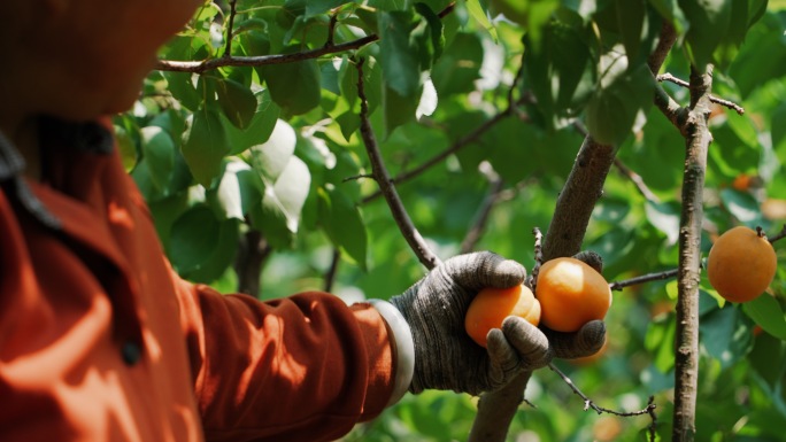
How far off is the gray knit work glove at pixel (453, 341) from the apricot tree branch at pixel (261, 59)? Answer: About 28 centimetres
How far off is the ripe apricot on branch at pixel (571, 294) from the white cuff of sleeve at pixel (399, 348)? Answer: About 16 centimetres
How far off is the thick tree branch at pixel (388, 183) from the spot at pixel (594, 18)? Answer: About 38 centimetres
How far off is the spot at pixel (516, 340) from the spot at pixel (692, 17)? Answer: About 31 centimetres
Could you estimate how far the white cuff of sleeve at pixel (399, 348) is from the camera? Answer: About 133 centimetres
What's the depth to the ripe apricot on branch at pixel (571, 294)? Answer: About 126 centimetres
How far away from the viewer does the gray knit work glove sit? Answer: About 135 centimetres
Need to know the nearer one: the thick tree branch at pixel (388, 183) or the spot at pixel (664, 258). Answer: The thick tree branch at pixel (388, 183)
